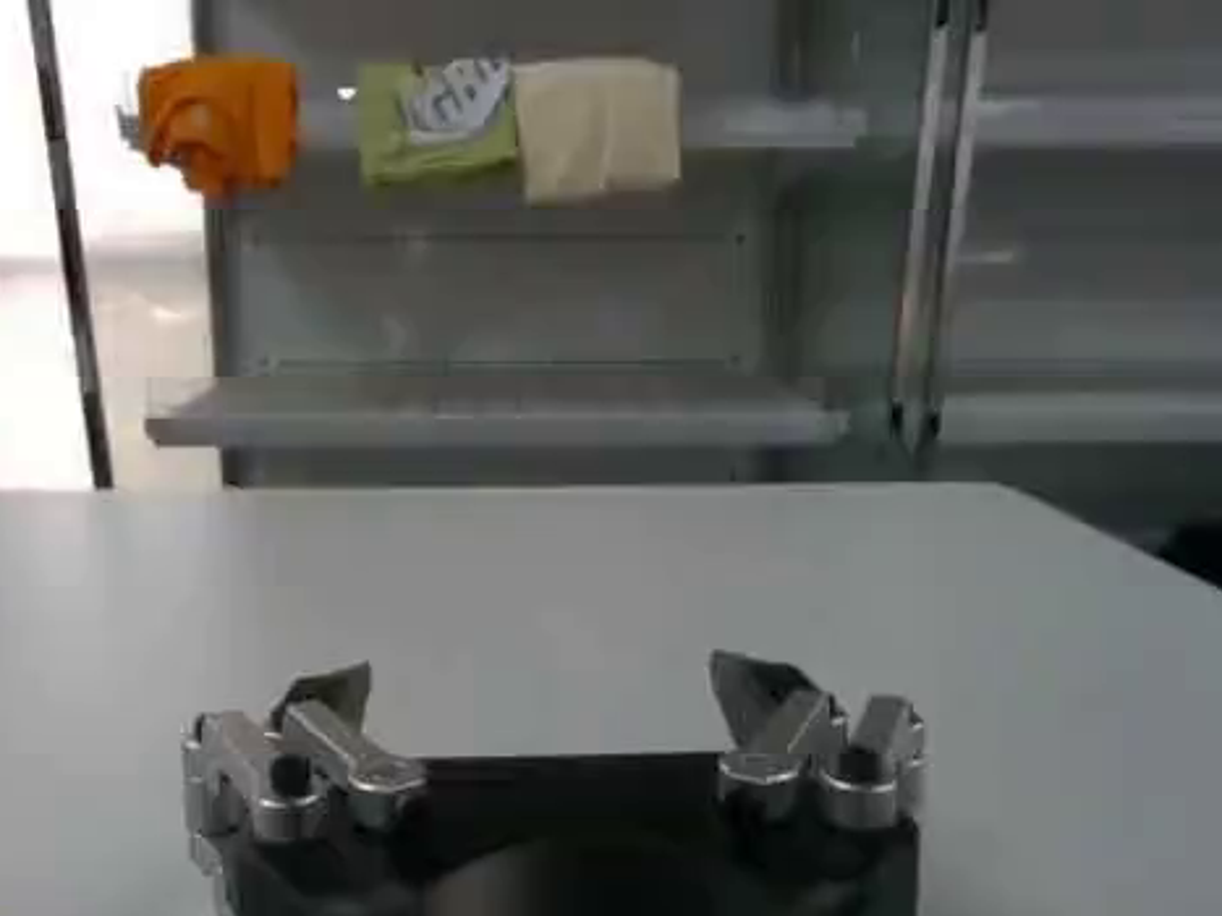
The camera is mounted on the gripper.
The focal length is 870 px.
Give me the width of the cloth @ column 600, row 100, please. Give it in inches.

7.4 in

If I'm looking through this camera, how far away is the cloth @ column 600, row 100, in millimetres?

1006 mm

